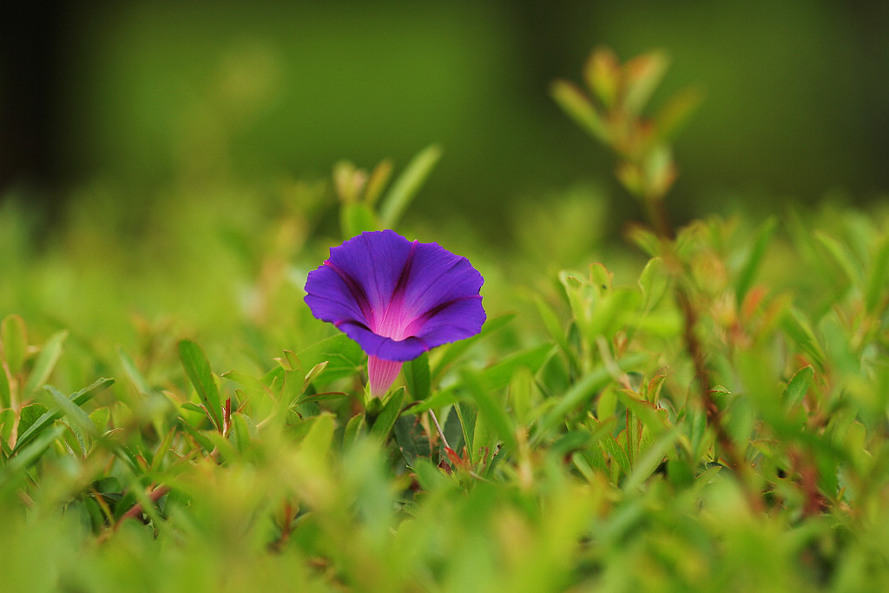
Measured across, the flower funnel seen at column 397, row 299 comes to 5.6 cm.
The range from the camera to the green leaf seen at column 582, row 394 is 29.9 cm.
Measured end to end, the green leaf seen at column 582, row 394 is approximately 3.8 cm.
